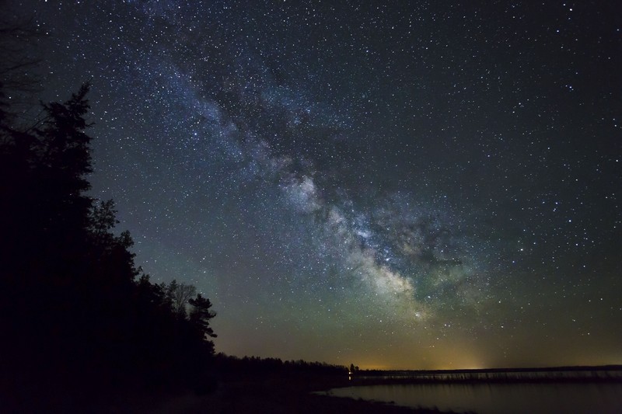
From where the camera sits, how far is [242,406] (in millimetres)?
25969

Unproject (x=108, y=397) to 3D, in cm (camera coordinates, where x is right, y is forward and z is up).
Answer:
(-1067, 1738, -1004)

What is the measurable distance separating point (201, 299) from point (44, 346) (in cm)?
4236

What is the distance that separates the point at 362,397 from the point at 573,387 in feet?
153

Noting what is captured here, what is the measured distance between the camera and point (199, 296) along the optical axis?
54.8 m

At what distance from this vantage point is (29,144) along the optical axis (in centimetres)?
934

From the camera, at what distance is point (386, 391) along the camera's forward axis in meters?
66.4

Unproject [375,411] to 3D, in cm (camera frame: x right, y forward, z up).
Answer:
(589, 2994, -1856)

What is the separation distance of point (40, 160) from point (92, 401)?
1135 centimetres

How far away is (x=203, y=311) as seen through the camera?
54500 millimetres

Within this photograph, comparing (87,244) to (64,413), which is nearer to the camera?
(64,413)

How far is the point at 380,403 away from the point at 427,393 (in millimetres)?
28160

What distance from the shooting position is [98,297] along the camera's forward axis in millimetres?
17250

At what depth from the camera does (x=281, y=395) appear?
133ft

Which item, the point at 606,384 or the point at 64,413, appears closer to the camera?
the point at 64,413

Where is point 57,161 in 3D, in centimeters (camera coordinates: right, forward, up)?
(-1301, 1691, 231)

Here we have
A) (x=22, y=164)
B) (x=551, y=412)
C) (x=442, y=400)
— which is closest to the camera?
(x=22, y=164)

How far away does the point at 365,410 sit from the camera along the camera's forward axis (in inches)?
1171

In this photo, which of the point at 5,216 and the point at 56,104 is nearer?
the point at 5,216

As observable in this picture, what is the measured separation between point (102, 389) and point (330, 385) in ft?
237

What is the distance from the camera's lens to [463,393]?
2386 inches

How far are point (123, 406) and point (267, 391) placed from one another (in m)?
30.4

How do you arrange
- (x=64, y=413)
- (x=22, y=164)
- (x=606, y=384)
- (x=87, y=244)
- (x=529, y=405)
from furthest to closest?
(x=606, y=384)
(x=529, y=405)
(x=87, y=244)
(x=64, y=413)
(x=22, y=164)
